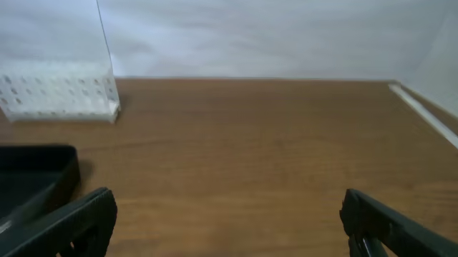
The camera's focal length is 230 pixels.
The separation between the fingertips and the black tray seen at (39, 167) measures 32.7 cm.
